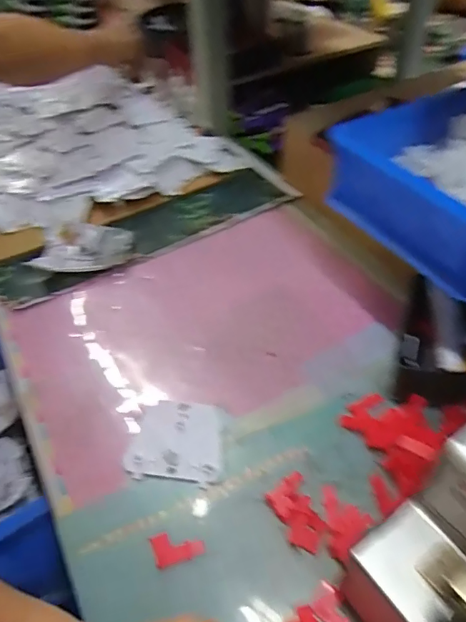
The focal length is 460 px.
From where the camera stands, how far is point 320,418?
1.375ft

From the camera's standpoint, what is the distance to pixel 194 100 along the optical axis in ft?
2.595

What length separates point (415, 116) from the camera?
449 mm

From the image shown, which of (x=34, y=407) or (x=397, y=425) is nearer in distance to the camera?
(x=397, y=425)

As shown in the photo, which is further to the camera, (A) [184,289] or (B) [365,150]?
(A) [184,289]

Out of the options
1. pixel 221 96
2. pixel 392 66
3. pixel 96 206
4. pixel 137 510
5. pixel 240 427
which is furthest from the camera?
pixel 392 66

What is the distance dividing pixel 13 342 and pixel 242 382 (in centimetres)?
25.3

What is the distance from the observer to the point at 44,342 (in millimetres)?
504

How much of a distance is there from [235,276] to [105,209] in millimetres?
222

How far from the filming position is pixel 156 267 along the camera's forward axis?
22.55 inches

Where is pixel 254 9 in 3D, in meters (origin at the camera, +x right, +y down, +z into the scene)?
(0.037, -0.531, 0.816)

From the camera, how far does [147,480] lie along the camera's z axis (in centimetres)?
38.7

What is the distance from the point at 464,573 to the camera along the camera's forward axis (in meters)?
0.240

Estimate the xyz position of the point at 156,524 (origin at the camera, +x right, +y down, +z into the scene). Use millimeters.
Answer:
(-59, 166, 361)

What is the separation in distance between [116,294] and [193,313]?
100 millimetres

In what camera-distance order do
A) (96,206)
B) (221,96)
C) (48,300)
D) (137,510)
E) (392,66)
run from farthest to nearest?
(392,66), (221,96), (96,206), (48,300), (137,510)

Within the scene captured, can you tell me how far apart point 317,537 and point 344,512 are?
0.095ft

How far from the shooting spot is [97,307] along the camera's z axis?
1.756ft

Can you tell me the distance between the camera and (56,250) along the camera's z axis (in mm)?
578

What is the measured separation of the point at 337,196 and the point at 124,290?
0.265m

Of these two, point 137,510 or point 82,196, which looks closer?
point 137,510

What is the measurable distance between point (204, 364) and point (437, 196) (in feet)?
0.855

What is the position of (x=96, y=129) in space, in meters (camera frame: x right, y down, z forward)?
(-0.230, -0.306, 0.782)
